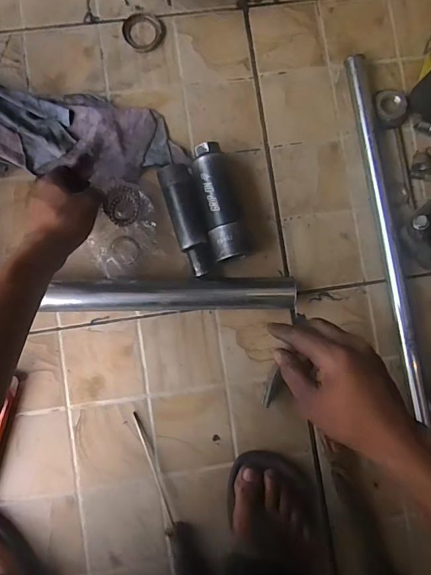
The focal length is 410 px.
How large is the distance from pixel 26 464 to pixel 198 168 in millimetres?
423

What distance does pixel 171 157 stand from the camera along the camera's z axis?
0.539m

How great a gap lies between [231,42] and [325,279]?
1.140 ft

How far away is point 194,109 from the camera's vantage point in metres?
0.557

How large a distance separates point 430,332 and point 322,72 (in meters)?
0.381

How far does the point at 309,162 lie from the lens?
564 mm

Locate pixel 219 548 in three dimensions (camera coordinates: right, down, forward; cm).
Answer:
(0.5, 31.6, 50.2)

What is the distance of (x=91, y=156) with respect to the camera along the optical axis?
54.0cm

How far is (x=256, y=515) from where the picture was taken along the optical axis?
0.493m

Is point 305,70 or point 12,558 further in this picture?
point 305,70

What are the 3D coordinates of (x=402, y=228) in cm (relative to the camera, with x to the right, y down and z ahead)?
(24.1, -7.6, 53.5)

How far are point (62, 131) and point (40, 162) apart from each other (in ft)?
0.158

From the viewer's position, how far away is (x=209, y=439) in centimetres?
52.7

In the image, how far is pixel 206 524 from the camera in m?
0.510

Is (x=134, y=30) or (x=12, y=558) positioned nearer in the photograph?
(x=12, y=558)

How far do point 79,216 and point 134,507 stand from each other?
1.187ft

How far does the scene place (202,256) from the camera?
52.0 cm

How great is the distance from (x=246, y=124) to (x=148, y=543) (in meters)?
0.555

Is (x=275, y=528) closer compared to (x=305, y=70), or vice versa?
(x=275, y=528)

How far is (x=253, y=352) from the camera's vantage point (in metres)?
0.538

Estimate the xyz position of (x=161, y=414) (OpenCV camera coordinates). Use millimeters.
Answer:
(-69, 161, 528)
